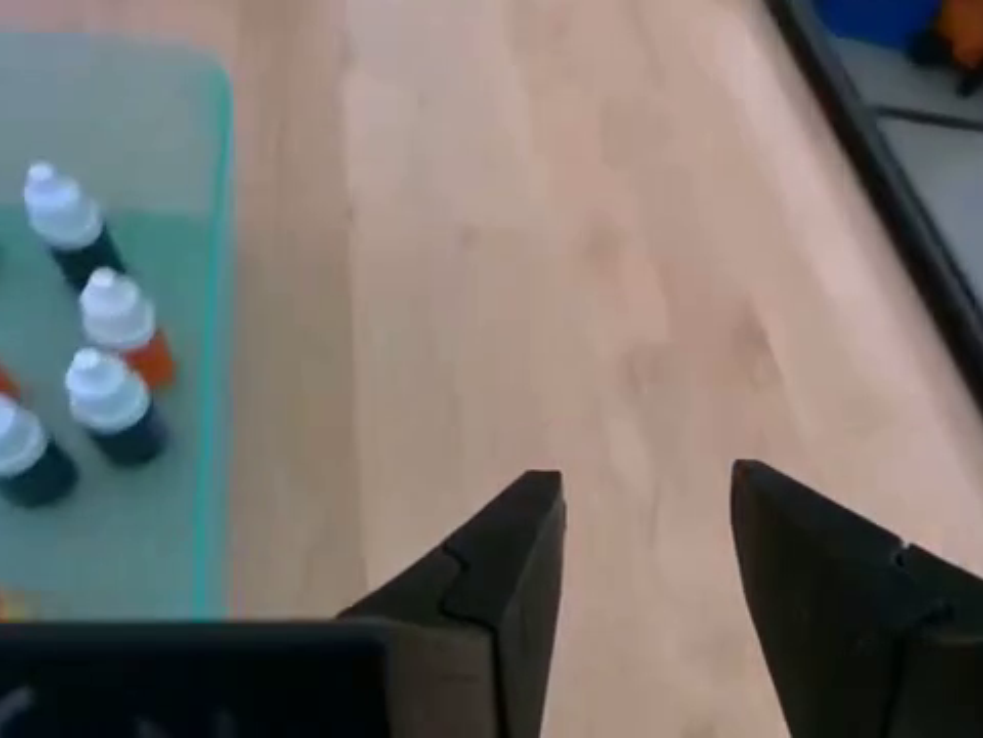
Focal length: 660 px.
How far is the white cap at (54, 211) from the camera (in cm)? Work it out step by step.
Real size ≈ 1.9 cm
Endpoints: (35, 230), (79, 187)
Size in the image = √((79 − 35)² + (230 − 187)²) = 62 px
Depth = focal length × real size ÷ size in the image = 660 × 1.9 ÷ 62 = 20.2 cm
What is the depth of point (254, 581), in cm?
20.0
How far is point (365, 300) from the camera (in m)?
0.265
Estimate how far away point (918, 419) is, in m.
0.323
